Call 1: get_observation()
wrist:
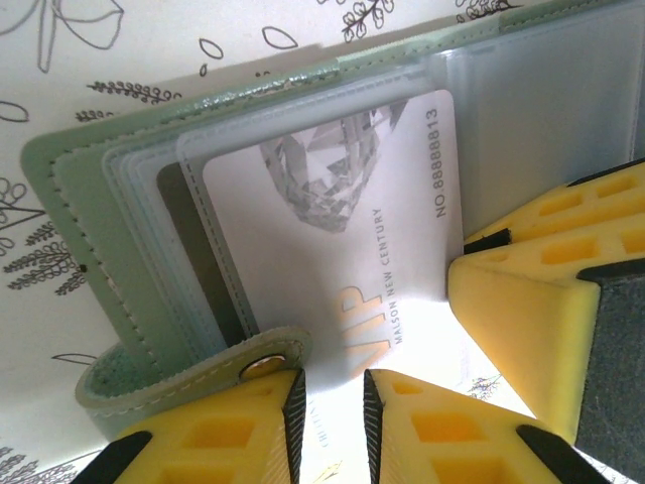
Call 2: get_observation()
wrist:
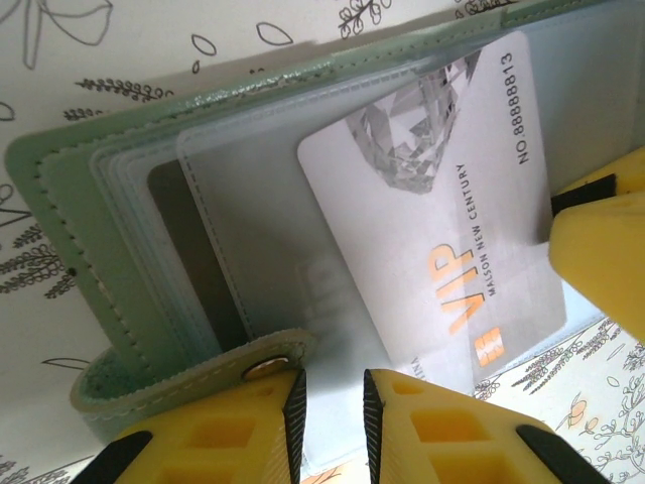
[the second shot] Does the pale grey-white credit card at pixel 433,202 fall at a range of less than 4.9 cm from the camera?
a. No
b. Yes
a
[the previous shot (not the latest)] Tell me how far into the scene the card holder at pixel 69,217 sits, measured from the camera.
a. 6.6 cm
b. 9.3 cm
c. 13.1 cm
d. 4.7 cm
a
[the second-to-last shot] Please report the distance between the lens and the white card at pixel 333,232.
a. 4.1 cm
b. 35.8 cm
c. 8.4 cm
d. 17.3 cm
c
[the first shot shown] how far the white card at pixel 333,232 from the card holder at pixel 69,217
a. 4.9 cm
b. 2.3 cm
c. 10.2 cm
a
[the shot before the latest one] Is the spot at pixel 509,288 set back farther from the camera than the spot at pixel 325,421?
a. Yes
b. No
b
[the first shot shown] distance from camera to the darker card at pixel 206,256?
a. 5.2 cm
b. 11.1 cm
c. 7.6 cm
c
